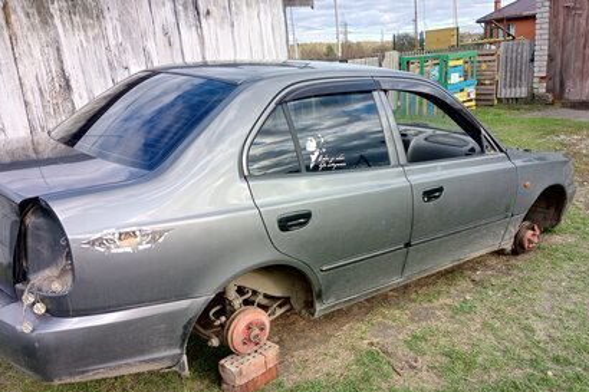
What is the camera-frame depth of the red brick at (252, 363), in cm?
263.7
